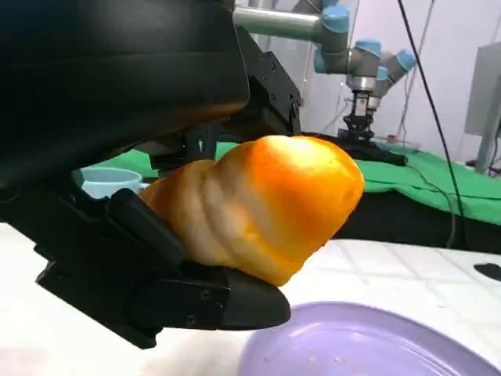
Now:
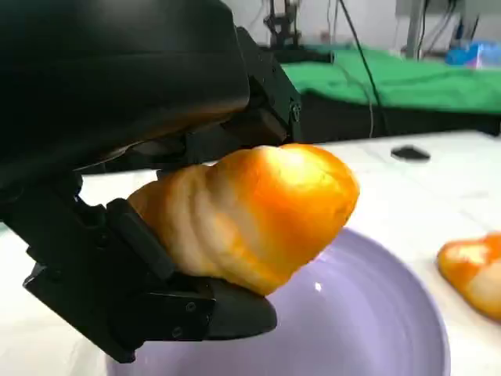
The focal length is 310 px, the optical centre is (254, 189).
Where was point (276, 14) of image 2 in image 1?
[357, 115]
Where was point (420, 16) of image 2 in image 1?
[494, 137]
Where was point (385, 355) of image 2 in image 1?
out of view
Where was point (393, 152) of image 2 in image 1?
[474, 266]
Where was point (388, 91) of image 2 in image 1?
[473, 204]
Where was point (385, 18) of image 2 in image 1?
[451, 131]
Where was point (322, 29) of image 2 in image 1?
[388, 132]
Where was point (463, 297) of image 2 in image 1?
out of view
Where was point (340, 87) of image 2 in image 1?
[425, 192]
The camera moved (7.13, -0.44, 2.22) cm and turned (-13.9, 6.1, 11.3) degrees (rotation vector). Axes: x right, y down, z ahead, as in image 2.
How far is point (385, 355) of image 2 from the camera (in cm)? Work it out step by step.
Same point in image 1: out of view, so can't triangulate
Depth: about 18.2 cm
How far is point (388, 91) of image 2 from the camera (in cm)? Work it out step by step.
Same point in image 1: (473, 204)
Lens distortion: small
Corrected for the turn = (473, 204) rotated by (13.9, -6.1, -11.3) degrees = (425, 91)
Parallax in x = 425 - 388 = 37 px
Pixels from centre = 425 - 254 = 171 px
Depth = (focal length * move right - pixels from centre * move ahead) / parallax = (310 * 7.13 - 171 * 2.22) / 37 = (2210.3 - 379.62) / 37 = 1830.68 / 37 = 49.5 cm
